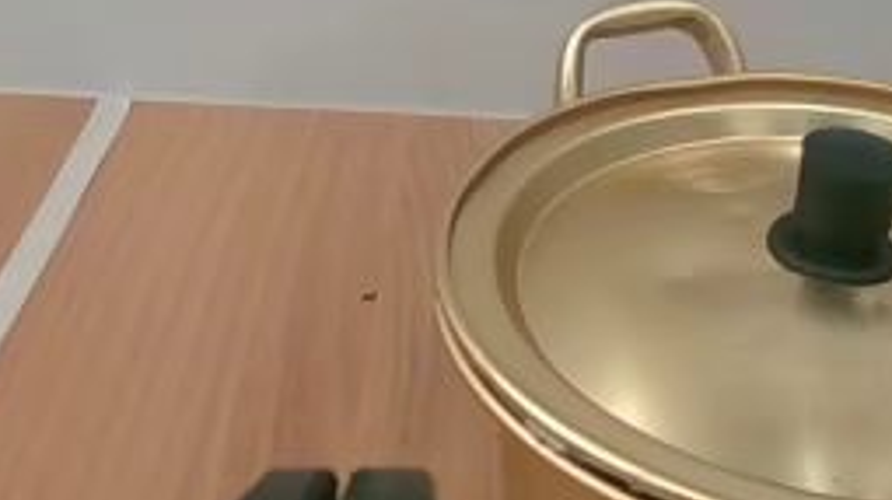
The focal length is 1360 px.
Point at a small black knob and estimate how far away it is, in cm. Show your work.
Position in the image: (855, 176)
Opposite edges: (829, 277), (856, 130)
Size in pixels = sqrt((856 - 829)**2 + (277 - 130)**2) = 149 px
Real size ~ 3.1 cm
Distance from the camera = focal length * real size / size in pixels = 1360 * 3.1 / 149 = 28.3 cm
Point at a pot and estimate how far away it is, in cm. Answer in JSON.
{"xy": [869, 386], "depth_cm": 25.0}
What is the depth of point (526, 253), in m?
0.29
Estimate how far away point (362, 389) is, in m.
0.36
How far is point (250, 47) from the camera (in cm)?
48.7
